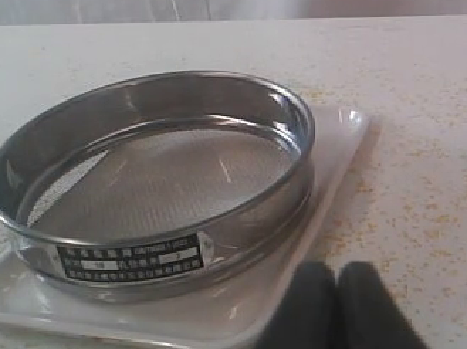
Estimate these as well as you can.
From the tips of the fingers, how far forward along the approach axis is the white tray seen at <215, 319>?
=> about 0.219 meters
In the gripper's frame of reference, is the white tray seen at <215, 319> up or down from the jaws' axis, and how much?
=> down by 0.154 meters
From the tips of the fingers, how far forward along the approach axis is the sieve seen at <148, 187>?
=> about 0.349 meters
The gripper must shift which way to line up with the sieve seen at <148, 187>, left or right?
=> left
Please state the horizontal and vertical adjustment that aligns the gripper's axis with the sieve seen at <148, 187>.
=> left by 0.120 meters, then down by 0.136 meters
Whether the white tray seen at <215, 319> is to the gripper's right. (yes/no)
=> no
